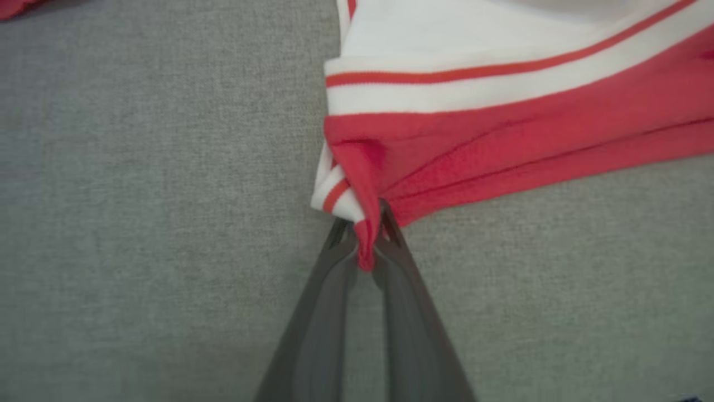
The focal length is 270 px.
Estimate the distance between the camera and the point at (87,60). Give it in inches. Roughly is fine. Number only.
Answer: 4
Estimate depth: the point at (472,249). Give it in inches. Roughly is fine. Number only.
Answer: 4
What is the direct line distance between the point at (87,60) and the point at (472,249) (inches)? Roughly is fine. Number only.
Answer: 7
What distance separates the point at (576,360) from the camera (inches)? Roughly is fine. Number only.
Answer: 4
